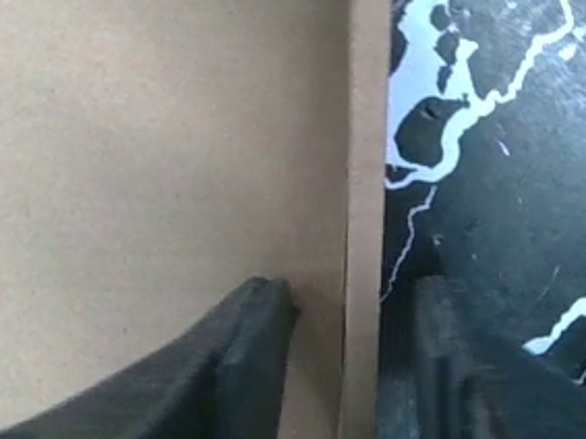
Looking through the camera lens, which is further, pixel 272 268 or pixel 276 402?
pixel 272 268

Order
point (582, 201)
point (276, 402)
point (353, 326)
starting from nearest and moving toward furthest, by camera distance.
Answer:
1. point (276, 402)
2. point (353, 326)
3. point (582, 201)

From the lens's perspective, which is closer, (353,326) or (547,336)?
(353,326)

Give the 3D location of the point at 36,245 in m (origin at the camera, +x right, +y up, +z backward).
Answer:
(-0.047, -0.005, -0.156)

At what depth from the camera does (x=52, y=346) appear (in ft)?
0.532

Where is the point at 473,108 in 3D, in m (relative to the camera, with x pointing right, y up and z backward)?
(0.032, 0.020, -0.143)

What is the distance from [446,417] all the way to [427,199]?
7.5 centimetres

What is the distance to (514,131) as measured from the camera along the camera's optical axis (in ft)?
0.470

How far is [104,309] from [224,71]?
0.051 m

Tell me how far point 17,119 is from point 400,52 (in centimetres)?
6.8

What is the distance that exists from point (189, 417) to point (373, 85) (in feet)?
0.180

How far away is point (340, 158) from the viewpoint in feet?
0.481

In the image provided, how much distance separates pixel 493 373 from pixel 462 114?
64 millimetres

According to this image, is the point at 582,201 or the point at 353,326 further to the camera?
the point at 582,201

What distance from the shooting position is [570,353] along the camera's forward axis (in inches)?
6.10

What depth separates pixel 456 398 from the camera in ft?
0.288

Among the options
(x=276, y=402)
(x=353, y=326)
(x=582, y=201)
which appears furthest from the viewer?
(x=582, y=201)

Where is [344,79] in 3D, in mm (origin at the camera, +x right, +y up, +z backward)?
(9, 24, -141)

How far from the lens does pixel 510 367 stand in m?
0.093

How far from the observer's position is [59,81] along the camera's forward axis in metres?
0.146

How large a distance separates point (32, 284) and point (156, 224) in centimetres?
2.7

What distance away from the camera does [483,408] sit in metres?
0.081

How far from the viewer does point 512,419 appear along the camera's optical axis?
0.075m
